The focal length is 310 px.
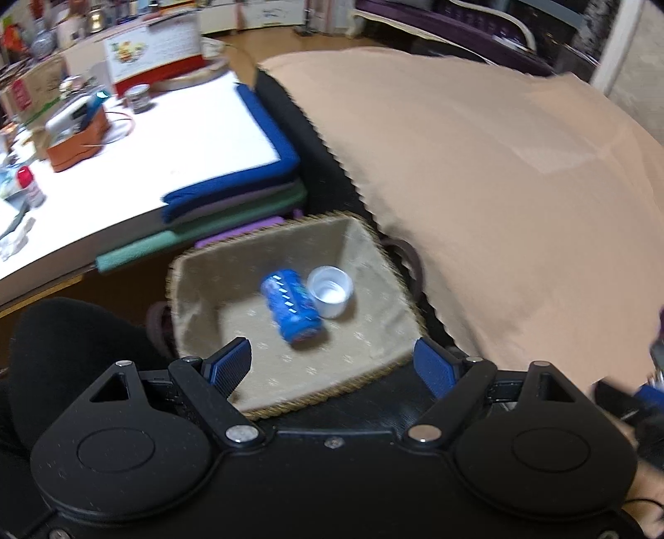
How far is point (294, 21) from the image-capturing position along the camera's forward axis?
79.96 inches

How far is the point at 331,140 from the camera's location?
0.400m

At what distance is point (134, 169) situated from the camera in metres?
0.429

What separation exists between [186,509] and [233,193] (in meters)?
0.441

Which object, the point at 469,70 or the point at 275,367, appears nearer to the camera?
the point at 275,367

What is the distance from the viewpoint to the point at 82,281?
1.368 ft

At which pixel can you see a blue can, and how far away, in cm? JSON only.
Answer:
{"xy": [293, 307], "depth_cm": 33.5}

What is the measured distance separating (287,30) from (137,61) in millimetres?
2208

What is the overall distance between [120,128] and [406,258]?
644 millimetres

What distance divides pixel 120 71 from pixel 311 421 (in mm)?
808

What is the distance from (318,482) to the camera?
0.155ft

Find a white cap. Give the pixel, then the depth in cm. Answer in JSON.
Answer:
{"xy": [331, 290], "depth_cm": 37.4}

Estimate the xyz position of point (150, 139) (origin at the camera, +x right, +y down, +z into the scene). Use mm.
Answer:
(-354, -253, 479)

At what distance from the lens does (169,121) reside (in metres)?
0.518

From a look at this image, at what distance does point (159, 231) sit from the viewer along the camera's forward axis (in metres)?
0.410

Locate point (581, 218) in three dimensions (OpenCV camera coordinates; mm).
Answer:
(324, -70, 309)

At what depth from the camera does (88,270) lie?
0.378m

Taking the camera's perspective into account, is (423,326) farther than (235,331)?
No
